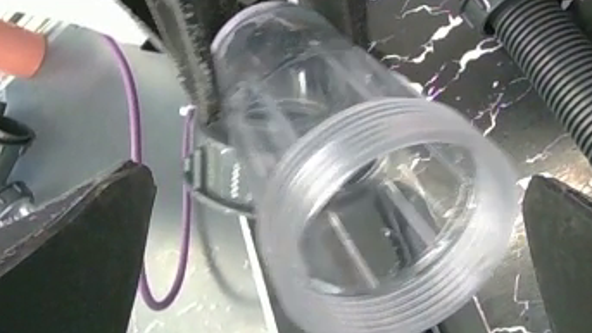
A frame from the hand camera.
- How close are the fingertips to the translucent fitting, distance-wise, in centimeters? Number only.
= 1.5
